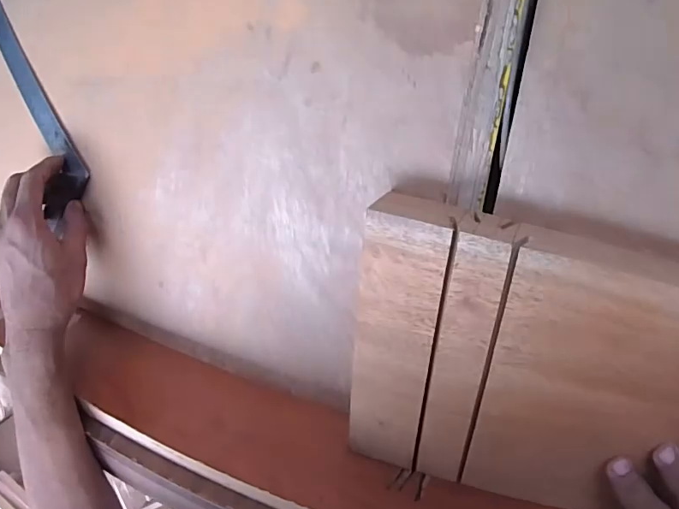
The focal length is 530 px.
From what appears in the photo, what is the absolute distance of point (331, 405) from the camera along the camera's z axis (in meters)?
0.38

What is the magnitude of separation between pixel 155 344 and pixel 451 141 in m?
0.31

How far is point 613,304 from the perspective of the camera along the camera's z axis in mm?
229

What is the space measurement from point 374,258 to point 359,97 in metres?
0.09

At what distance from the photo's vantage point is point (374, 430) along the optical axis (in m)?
0.32

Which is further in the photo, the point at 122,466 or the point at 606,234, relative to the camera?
the point at 122,466

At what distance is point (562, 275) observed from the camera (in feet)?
0.77

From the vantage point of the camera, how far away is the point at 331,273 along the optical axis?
0.33m

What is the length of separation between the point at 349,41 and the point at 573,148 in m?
0.13

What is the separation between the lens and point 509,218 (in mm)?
266

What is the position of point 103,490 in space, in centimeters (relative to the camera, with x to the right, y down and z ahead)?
(-19.3, 17.3, 34.9)

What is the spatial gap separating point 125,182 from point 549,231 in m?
0.31

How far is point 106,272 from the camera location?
17.00 inches

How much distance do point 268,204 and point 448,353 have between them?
14.6cm

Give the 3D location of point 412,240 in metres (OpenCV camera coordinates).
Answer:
(0.036, -0.007, 0.261)

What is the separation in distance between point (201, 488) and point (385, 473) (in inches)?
4.90

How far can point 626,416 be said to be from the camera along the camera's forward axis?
247 mm

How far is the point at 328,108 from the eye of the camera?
294 mm

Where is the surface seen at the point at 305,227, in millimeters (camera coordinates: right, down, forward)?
(-21, -17, 329)
